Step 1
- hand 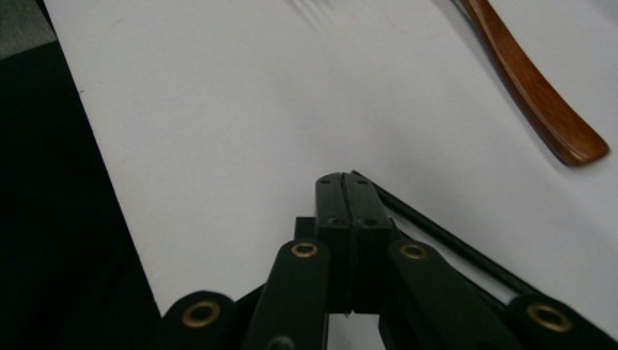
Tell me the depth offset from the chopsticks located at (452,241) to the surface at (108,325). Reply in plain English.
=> by 8.5 centimeters
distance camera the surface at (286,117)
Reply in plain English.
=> Its depth is about 13.9 centimeters.
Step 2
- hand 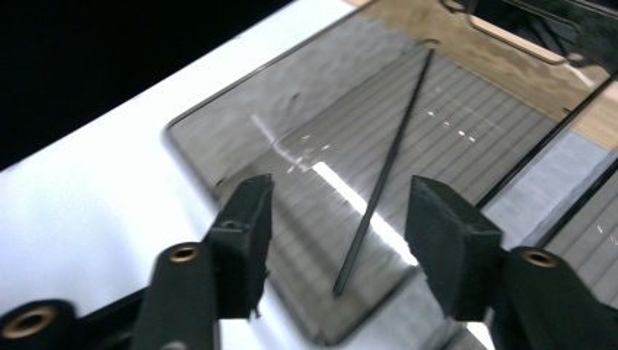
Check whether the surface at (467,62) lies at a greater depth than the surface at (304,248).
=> yes
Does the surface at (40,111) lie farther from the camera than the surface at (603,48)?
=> yes
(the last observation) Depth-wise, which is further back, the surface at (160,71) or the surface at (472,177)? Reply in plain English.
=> That's the surface at (160,71).
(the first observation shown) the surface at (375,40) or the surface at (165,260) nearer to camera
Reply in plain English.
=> The surface at (165,260) is nearer.
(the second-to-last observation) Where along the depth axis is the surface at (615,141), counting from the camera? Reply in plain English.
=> I'd estimate 12.2 centimeters.
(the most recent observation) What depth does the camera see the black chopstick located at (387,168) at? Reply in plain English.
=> Roughly 24.6 centimeters from the viewpoint.
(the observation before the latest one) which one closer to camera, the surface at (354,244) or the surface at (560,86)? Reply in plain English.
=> The surface at (354,244) is in front.
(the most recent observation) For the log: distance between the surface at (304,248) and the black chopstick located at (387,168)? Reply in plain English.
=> It's about 8.8 centimeters.
